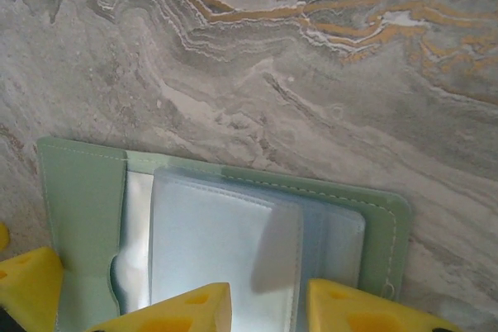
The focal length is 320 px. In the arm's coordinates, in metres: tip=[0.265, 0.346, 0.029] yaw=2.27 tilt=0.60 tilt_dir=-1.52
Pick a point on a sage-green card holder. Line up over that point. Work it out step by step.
Sage-green card holder: at (83, 175)
Where the gripper would land: (280, 285)
Offset right in the picture ≈ -0.097 m
Offset up in the picture ≈ 0.032 m
Picture right, in the arm's axes = (cos(yaw), sin(yaw)) = (cos(2.27), sin(2.27)) = (-0.644, 0.765)
Picture up, in the arm's axes = (-sin(yaw), cos(yaw)) = (-0.765, -0.644)
Move = offset right × picture right + offset up × picture up = -0.097 × (-0.644, 0.765) + 0.032 × (-0.765, -0.644) = (0.038, -0.095) m
New position = tip + move = (0.265, 0.346) + (0.038, -0.095) = (0.303, 0.251) m
Distance to move = √(0.038² + (-0.095)²) = 0.102 m
Already lined up (within 0.02 m)? 0.102 ≥ 0.02, so no
